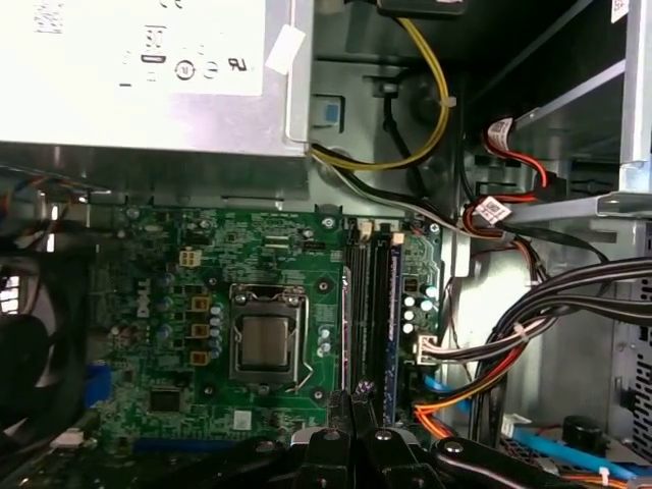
estimated depth of the spot at (x=223, y=356): 11 inches
depth to the spot at (x=574, y=100): 7 inches
the spot at (x=249, y=28) depth (from camera): 5 inches
